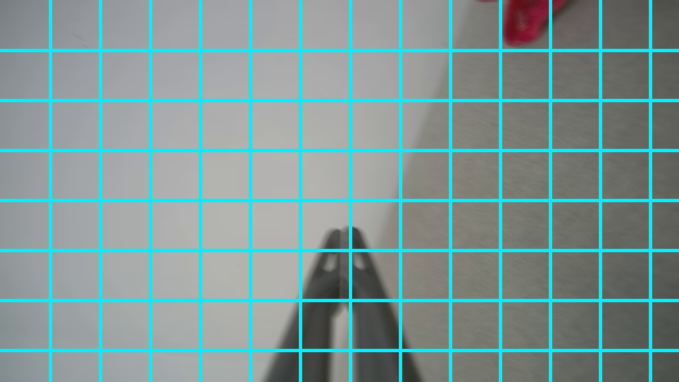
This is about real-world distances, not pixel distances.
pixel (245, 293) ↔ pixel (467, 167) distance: 73.5 centimeters
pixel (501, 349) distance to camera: 17.0 centimeters
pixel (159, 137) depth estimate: 54.0 centimeters
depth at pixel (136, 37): 45.4 centimeters
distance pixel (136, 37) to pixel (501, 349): 68.3 centimeters
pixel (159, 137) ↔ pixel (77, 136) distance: 14.9 centimeters
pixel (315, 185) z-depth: 64.6 centimeters
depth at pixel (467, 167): 23.5 centimeters
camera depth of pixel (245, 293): 78.3 centimeters
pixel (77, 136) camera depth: 49.6 centimeters
